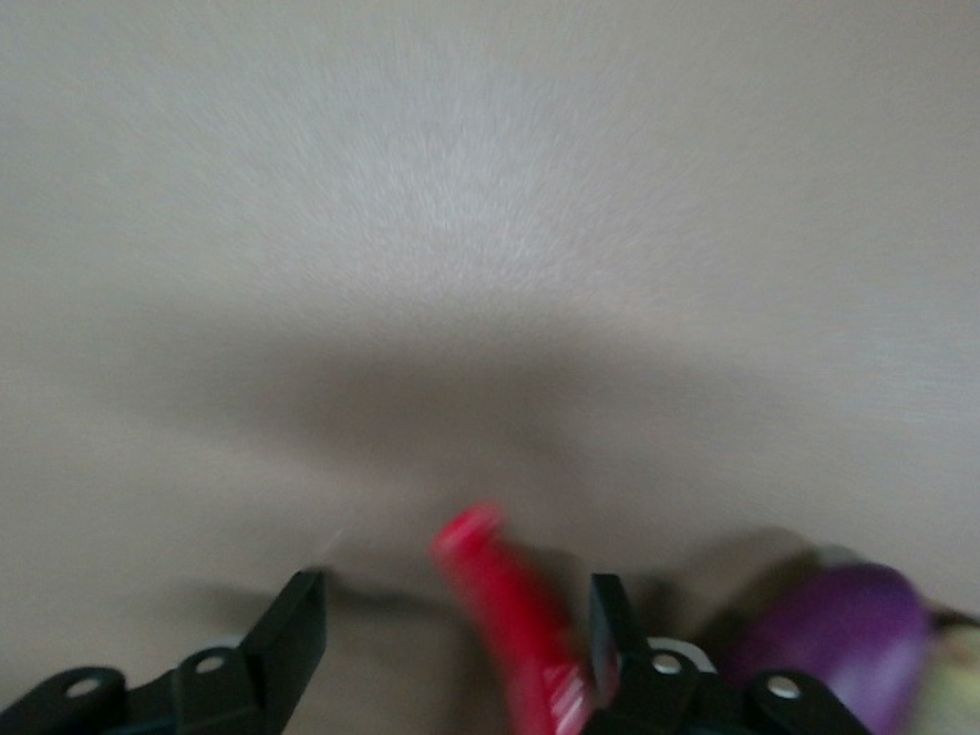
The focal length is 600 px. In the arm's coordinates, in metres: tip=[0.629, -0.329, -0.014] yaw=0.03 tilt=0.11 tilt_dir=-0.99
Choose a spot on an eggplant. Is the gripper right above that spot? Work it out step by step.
Eggplant: pixel (835, 643)
Where the gripper would land: (457, 598)
Error right in the image ≈ 0.086 m
Error up in the image ≈ 0.005 m (measured in the arm's xy plane; from this camera angle, the point appears below the landing spot)
Image right, in the arm's axes = (cos(yaw), sin(yaw)) = (cos(0.03), sin(0.03)) = (1.000, 0.030)
Image up, in the arm's axes = (-sin(yaw), cos(yaw)) = (-0.030, 1.000)
Move = error right · image right + error up · image up = 0.086 · (1.000, 0.030) + 0.005 · (-0.030, 1.000) = (0.086, 0.008) m
New position = tip + move = (0.629, -0.329) + (0.086, 0.008) = (0.715, -0.321) m
Length of the move = √(0.086² + 0.008²) = 0.086 m
Lined up (within 0.02 m)? 0.086 ≥ 0.02, so no
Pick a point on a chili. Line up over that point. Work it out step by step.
Chili: pixel (513, 620)
Where the gripper would land: (457, 598)
Error right in the image ≈ 0.013 m
Error up in the image ≈ 0.011 m (measured in the arm's xy plane; from this camera angle, the point appears below the landing spot)
Image right, in the arm's axes = (cos(yaw), sin(yaw)) = (cos(0.03), sin(0.03)) = (1.000, 0.030)
Image up, in the arm's axes = (-sin(yaw), cos(yaw)) = (-0.030, 1.000)
Move = error right · image right + error up · image up = 0.013 · (1.000, 0.030) + 0.011 · (-0.030, 1.000) = (0.013, 0.011) m
New position = tip + move = (0.629, -0.329) + (0.013, 0.011) = (0.642, -0.318) m
Length of the move = √(0.013² + 0.011²) = 0.017 m
Lined up before the move (within 0.02 m)? 0.017 < 0.02, so yes
